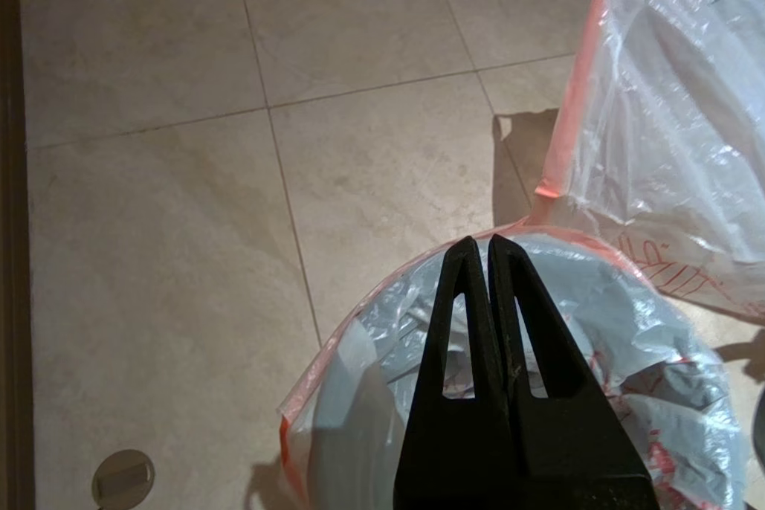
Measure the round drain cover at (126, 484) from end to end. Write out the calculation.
Physical size ≈ 6.0 cm
Opposite edges: (103, 461), (142, 500)
Size in pixels = √((142 - 103)² + (500 - 461)²) = 55 px
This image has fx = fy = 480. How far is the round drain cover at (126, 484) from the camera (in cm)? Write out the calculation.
Distance = focal length × physical size / size in pixels = 480 × 6.0 / 55 = 52.4 cm
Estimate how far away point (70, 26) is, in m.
0.701
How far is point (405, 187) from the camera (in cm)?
66.3
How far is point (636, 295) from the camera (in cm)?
31.1
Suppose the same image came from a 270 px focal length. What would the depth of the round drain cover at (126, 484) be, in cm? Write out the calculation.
Distance = focal length × physical size / size in pixels = 270 × 6.0 / 55 = 29.5 cm
